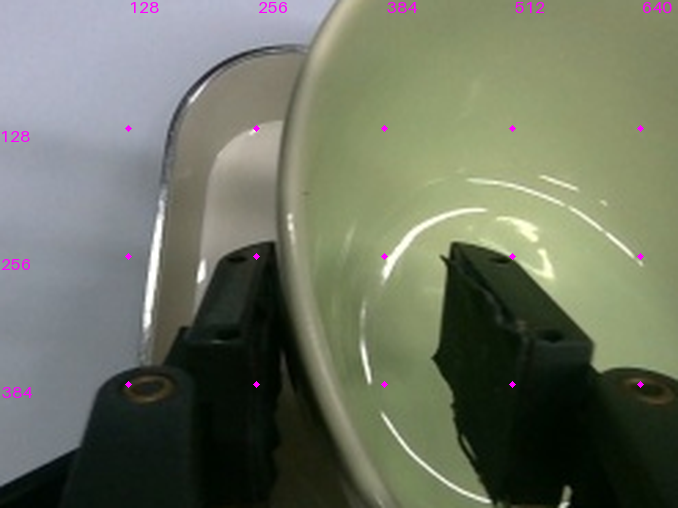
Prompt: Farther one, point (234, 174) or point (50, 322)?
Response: point (234, 174)

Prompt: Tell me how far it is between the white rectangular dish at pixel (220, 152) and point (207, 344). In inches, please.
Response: around 3.2 inches

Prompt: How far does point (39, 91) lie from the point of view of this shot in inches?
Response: around 5.3 inches

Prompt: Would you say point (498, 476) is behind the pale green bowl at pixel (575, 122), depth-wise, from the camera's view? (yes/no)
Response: no

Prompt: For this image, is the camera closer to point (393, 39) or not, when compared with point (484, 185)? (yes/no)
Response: yes

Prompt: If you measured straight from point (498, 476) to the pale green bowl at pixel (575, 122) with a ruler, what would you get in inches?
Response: around 3.3 inches

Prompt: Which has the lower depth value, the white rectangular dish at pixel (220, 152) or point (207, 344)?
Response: point (207, 344)

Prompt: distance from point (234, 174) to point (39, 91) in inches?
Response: around 1.9 inches

